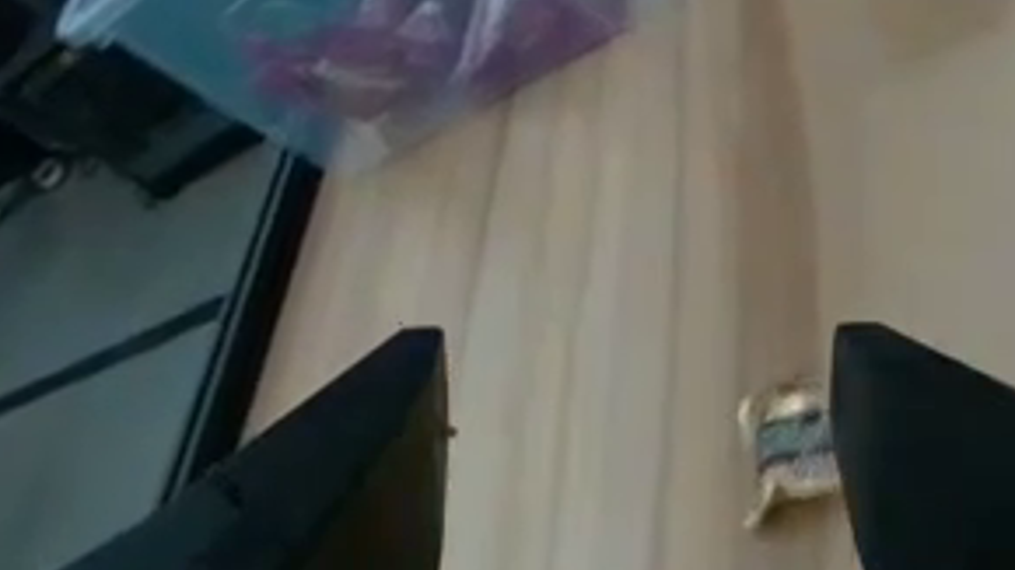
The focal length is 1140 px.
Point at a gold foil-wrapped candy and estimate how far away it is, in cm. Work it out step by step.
Pixel: (782, 414)
Edges: (785, 386), (793, 502)
Size in pixels = sqrt((793 - 785)^2 + (502 - 386)^2) = 116 px
Real size ≈ 2.9 cm
Depth = focal length * real size / size in pixels = 1140 * 2.9 / 116 = 28.5 cm
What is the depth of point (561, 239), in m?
0.415
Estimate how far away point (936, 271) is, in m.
0.296
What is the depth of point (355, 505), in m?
0.072
